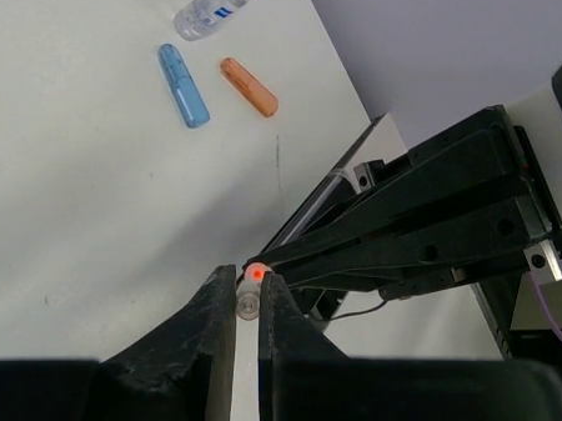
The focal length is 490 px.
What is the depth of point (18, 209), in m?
0.361
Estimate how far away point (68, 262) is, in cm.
38.1
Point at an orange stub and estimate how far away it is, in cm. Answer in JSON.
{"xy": [259, 95], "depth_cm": 56.0}
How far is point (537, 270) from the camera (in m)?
0.209
